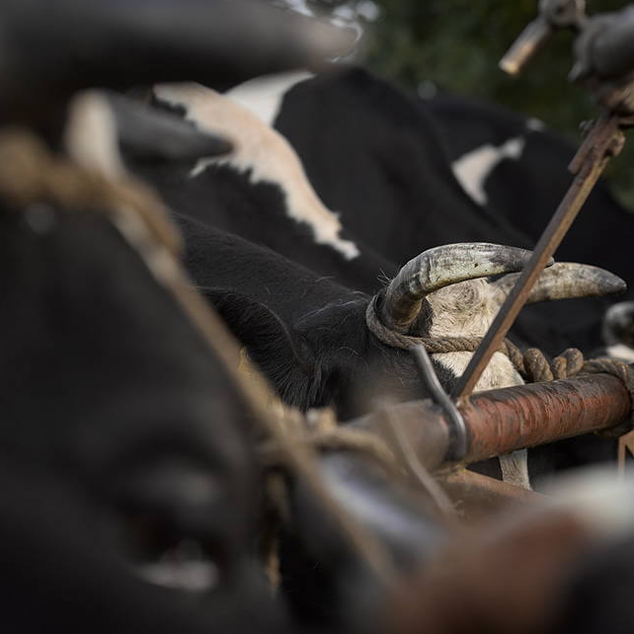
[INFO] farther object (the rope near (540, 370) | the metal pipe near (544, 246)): The rope.
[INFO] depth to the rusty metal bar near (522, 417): 1.77 m.
